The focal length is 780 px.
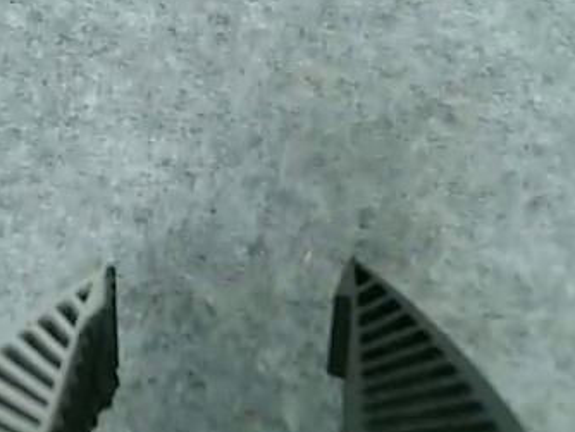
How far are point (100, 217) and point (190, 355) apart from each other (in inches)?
1.44

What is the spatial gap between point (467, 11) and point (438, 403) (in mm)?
135

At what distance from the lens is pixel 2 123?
175 millimetres

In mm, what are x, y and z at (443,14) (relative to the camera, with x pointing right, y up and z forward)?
(40, 52, 205)

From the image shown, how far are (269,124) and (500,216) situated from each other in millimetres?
58

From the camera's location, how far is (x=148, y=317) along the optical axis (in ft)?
0.566

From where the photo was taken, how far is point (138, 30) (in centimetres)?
18.5

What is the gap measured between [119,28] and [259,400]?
3.63 inches

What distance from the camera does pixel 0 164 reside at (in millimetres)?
173

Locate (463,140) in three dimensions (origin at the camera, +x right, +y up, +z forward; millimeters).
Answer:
(42, 19, 197)

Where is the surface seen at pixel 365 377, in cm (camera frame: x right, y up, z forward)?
(1.0, -2.0, 10.3)

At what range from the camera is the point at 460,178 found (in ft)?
0.638

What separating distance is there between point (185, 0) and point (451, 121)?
72 mm

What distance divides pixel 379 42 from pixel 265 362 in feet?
0.276

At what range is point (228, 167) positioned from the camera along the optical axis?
0.603ft

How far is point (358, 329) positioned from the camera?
11.2 centimetres

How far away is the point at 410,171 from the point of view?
192 millimetres

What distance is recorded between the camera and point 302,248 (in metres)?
0.183
